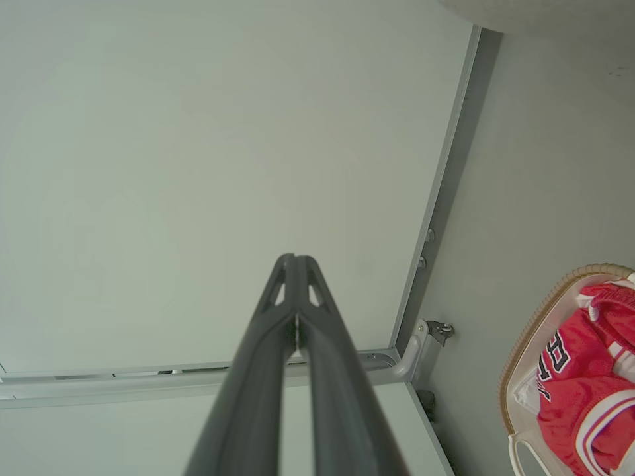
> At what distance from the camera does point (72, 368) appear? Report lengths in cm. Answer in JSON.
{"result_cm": 86.9}
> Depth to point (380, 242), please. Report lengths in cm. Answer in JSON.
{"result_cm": 83.1}
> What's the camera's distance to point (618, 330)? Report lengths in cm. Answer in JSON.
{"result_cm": 35.3}
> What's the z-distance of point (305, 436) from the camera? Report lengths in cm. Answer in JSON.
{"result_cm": 75.4}
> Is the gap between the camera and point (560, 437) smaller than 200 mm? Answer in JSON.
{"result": false}
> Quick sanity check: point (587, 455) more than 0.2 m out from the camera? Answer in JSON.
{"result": true}
